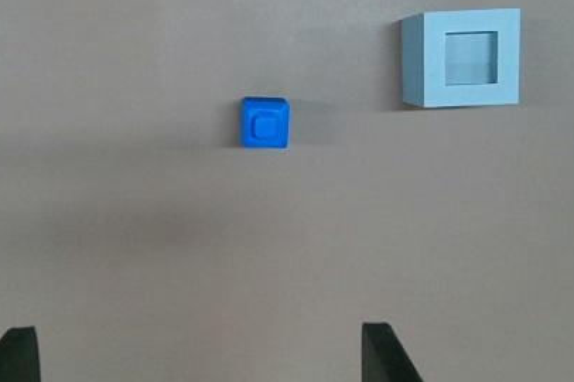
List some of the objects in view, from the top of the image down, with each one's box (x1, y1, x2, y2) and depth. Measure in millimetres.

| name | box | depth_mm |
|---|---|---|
| light blue box | [402, 8, 520, 108] | 526 |
| blue cube | [242, 96, 290, 149] | 529 |

